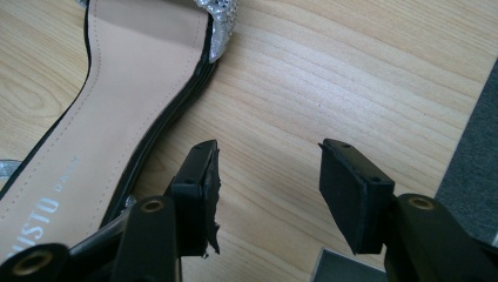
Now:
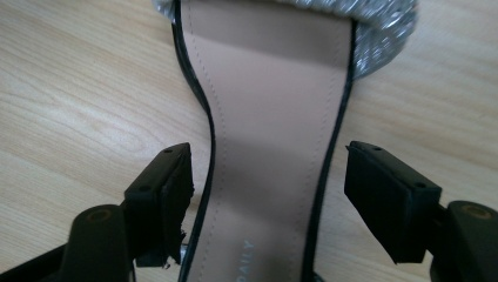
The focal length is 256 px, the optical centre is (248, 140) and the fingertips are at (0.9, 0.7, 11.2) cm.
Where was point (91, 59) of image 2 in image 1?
[20, 33]
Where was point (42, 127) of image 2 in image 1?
out of view
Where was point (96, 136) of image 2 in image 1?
[5, 94]
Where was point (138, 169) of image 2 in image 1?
[33, 124]
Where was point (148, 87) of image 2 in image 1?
[60, 58]
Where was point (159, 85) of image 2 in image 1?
[69, 57]
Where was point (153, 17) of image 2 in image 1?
[77, 9]
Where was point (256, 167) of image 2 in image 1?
[110, 104]
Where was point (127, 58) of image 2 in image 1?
[50, 35]
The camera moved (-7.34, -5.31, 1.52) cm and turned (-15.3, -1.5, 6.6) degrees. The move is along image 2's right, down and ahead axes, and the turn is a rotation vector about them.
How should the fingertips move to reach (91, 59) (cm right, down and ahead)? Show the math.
In image 1: (20, 33)
Lens distortion: small
With the camera's turn undone = (20, 33) rotated by (15.3, 1.5, -6.6) degrees = (-17, -23)
Parallax in x = -17 − 91 = -108 px
Pixels from centre = -17 − 248 = -265 px
Depth = (focal length × move right − pixels from centre × move ahead) ÷ parallax = (256 × (-7.34) − (-265) × 1.52) ÷ (-108) = (-1879.04 − (-402.8)) ÷ (-108) = -1476.24 ÷ (-108) = 13.7 cm
Right of the camera = (x − centre x) × depth ÷ focal length = (91 − 248) × 13.7 ÷ 256 = -8.4 cm
Down from the camera = (y − centre y) × depth ÷ focal length = (59 − 140) × 13.7 ÷ 256 = -4.3 cm
Offset = (right, down, depth) − fingertips = (-8.4, -4.3, 13.7) − (0.9, 0.7, 11.2) = (-9.3, -5.0, 2.5) cm
Between the fingers? no
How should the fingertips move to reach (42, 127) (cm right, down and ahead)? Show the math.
In image 1: out of view, so can't triangulate
Estimated depth ≈ 14.4 cm
Right of the camera = (x − centre x) × depth ÷ focal length = (42 − 248) × 14.4 ÷ 256 = -11.6 cm
Down from the camera = (y − centre y) × depth ÷ focal length = (127 − 140) × 14.4 ÷ 256 = -0.7 cm
Offset = (right, down, depth) − fingertips = (-11.6, -0.7, 14.4) − (0.9, 0.7, 11.2) = (-12.5, -1.4, 3.2) cm
Between the fingers? no
